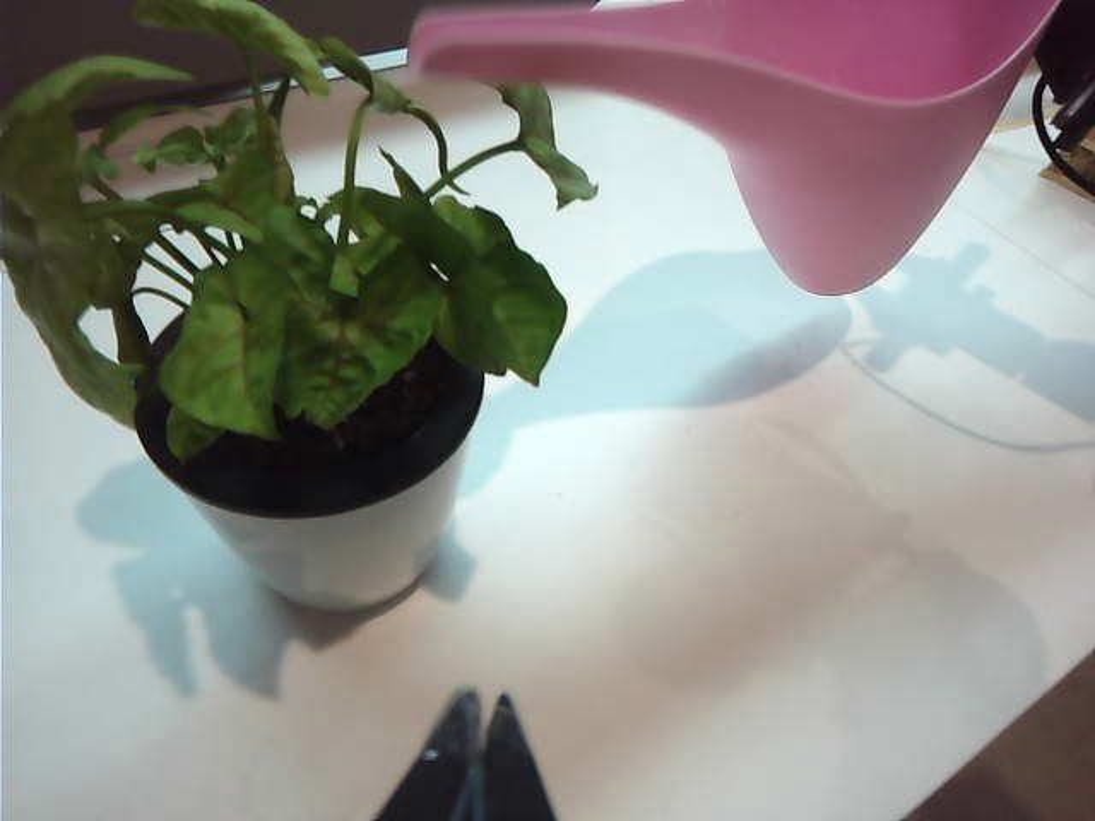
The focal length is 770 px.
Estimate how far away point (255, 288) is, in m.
0.217
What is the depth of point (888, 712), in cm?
37.3
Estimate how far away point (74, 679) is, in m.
0.347
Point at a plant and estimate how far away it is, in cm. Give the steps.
Location: (305, 315)
Edge pixels: (297, 35), (297, 418)
Size in pixels = 418 - 35 = 383 px
True size: about 11.3 cm
Depth = focal length * true size / size in pixels = 770 * 11.3 / 383 = 22.7 cm
